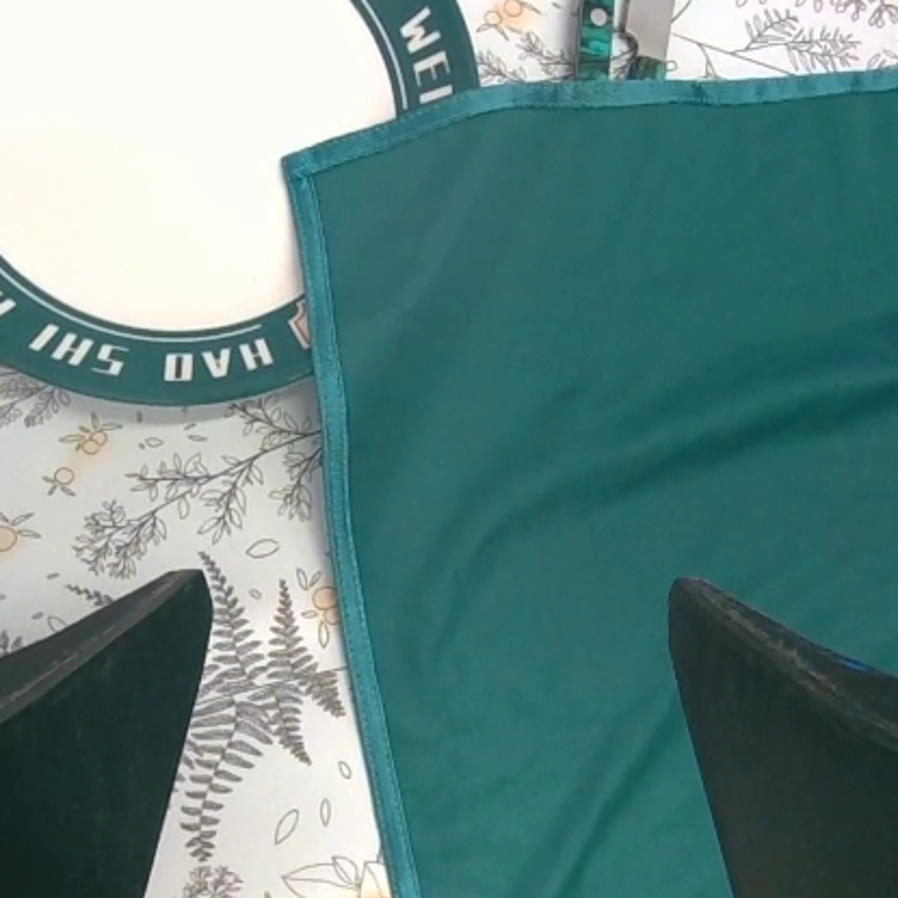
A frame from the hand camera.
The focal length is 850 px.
Still short of the cloth at (x=862, y=410) after the jaws advance 100 mm straight ahead?
yes
Align with the cloth at (x=862, y=410): left or right? Tell me briefly.
For the cloth at (x=862, y=410), it's right.
